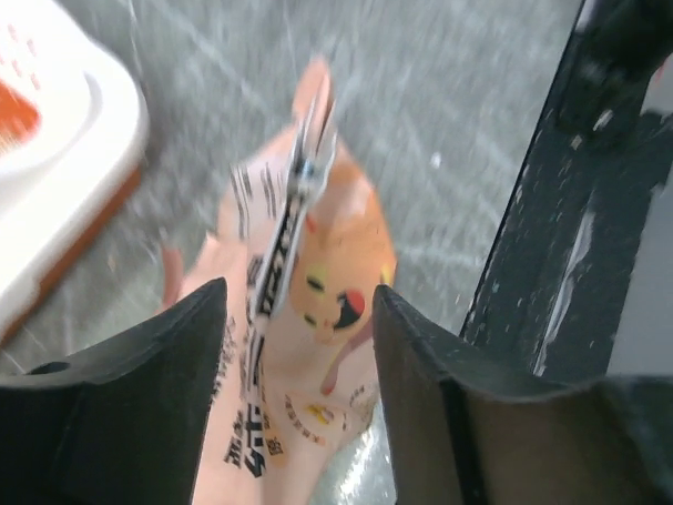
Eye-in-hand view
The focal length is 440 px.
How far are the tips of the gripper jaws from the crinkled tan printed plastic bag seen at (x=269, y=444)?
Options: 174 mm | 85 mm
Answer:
85 mm
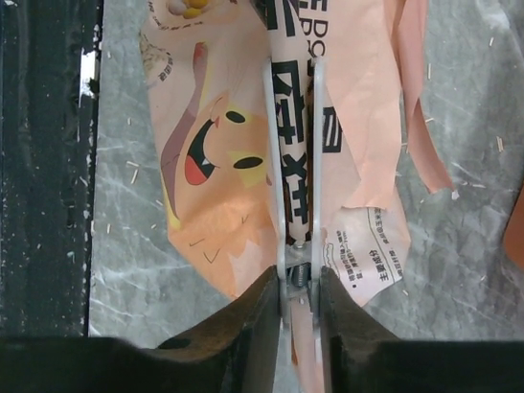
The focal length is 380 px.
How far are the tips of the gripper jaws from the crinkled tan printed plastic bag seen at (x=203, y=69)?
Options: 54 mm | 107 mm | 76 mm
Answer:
107 mm
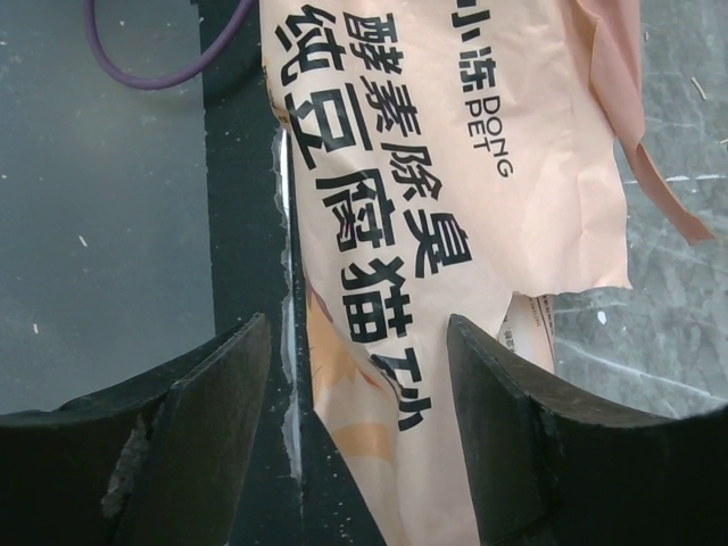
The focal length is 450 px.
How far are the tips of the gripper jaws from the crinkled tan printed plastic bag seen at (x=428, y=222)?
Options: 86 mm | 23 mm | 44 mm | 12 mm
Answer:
44 mm
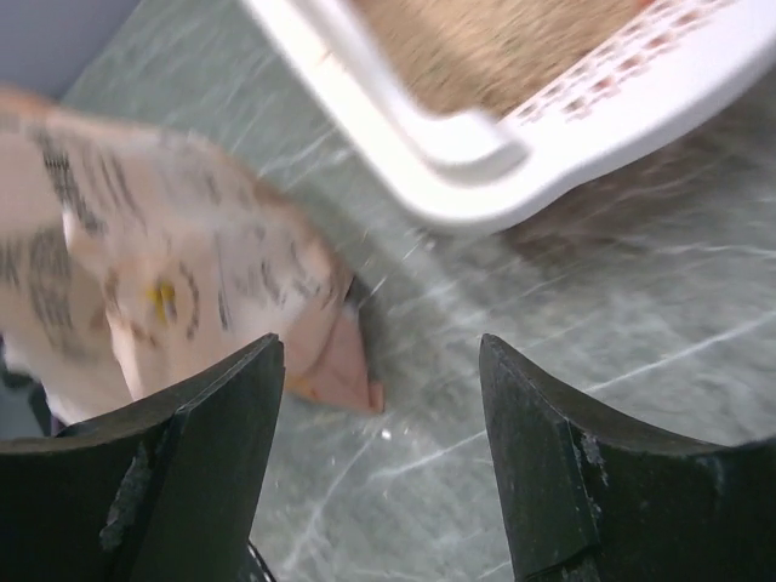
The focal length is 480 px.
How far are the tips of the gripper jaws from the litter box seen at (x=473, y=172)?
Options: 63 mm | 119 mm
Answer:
119 mm
